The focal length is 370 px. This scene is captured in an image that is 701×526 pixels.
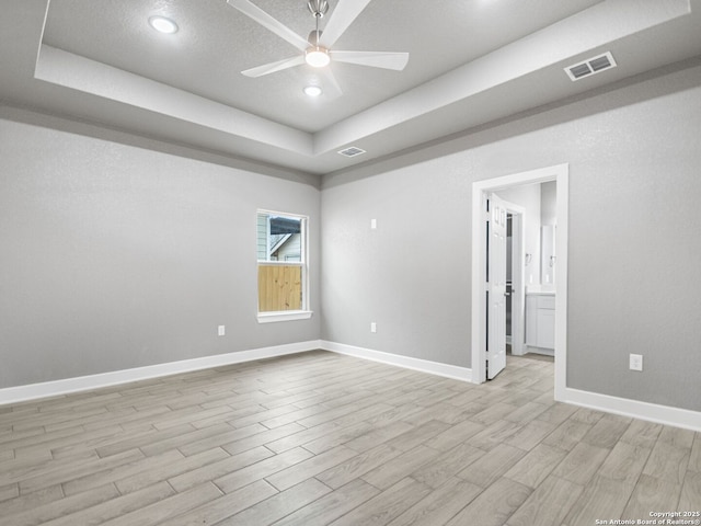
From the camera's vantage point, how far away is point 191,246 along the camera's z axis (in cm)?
452

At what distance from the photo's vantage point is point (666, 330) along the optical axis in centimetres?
286

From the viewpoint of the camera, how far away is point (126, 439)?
2602mm

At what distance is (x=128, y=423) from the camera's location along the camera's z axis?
2.89 meters

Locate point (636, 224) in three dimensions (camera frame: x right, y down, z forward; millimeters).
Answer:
(2293, -311, 3000)

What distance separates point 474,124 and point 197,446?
3.84 metres

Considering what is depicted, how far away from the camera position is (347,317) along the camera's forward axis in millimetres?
5465

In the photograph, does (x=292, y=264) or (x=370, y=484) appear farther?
(x=292, y=264)

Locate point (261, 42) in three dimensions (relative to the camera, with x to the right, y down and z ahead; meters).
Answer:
(-0.71, -1.75, 2.98)

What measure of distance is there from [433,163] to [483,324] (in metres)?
1.93

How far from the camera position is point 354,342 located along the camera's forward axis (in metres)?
5.35

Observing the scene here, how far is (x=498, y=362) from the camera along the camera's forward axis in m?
4.35

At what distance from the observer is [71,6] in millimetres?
2592

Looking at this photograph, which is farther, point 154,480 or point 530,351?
point 530,351

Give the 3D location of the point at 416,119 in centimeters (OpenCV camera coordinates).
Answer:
(68, -146, 382)

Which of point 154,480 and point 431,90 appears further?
point 431,90

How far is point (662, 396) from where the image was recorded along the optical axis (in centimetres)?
286

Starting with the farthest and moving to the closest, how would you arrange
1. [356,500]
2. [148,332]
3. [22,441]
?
[148,332]
[22,441]
[356,500]

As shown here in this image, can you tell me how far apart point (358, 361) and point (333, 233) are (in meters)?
1.93

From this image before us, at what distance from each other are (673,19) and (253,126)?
3.73 metres

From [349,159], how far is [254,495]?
4.14m

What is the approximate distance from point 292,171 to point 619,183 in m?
4.02

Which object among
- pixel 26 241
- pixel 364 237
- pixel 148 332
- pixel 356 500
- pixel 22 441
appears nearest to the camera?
pixel 356 500
